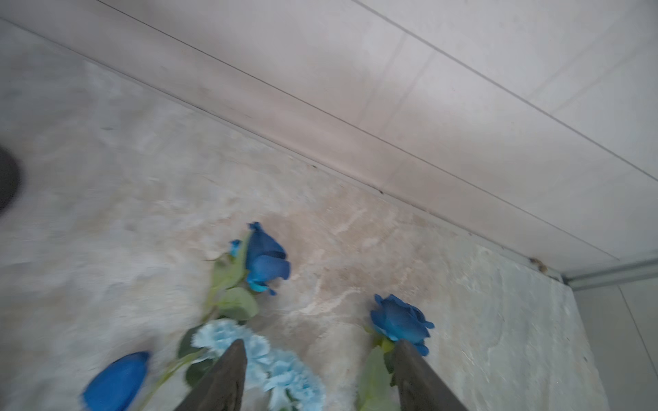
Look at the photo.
Where along the depth axis is the carnations at (256, 351), counting from the camera, in millimetres? A rough figure will do. 212
Guess how far the surface at (206, 166) is from the lens. In millimetres, please. A rough figure will do. 322
At what distance from the camera does the surface at (183, 230) appear, in millimetres? A rough figure will do. 275
How far is the carnations at (256, 351) away from the surface at (183, 230), in millimetres? A rough figure will do. 158
Need depth of the surface at (577, 349) from the camera. In millimetres, please. A rough figure will do. 392
